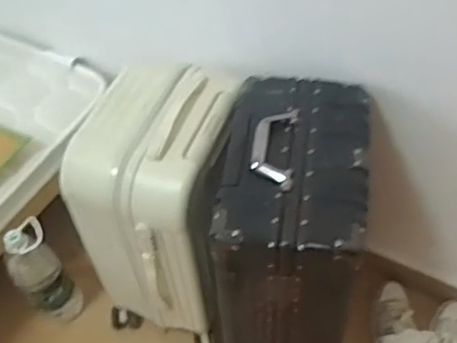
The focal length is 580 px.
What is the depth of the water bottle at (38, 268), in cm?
137.1
